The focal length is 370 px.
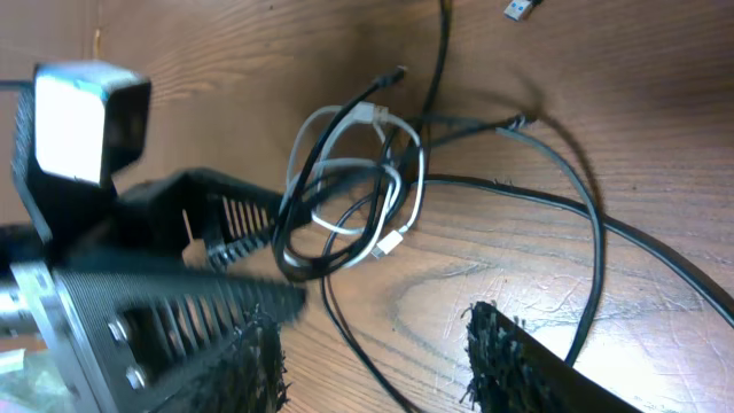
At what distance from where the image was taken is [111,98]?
0.497 ft

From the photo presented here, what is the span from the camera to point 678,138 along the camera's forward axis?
7.14 inches

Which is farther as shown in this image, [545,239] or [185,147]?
[185,147]

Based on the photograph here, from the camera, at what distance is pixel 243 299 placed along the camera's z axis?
0.134 meters

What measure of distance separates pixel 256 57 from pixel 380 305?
302 millimetres

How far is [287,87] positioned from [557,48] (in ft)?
0.828

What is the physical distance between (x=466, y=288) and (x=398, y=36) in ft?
0.646

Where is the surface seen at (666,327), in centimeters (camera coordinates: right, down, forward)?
(15.1, 6.1, 18.3)

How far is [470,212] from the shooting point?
250 millimetres

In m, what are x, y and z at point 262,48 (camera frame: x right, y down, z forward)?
(-0.112, -0.172, 0.408)

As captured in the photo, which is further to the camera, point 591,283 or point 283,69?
point 283,69

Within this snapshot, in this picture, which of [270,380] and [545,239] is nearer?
[270,380]

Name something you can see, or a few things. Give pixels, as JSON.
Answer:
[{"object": "thin black cord", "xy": [353, 342]}]

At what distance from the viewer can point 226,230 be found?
0.234 meters

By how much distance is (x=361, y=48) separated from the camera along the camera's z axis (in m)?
0.315

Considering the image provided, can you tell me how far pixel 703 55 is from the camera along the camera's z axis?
17.6 centimetres

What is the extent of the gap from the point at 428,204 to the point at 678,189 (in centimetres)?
14.1

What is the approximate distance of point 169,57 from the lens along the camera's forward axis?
1.859ft
